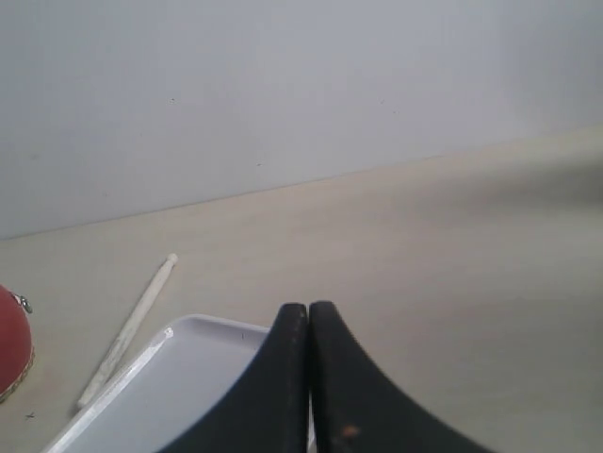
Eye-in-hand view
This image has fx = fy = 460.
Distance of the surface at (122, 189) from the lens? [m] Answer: 0.703 m
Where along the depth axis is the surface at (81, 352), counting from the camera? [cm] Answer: 46.2 cm
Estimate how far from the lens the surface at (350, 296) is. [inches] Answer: 17.5 in
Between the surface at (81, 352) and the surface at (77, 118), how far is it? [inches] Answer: 13.2 in
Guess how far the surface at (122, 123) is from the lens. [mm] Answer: 649 mm
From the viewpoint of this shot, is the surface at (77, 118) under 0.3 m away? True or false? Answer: false
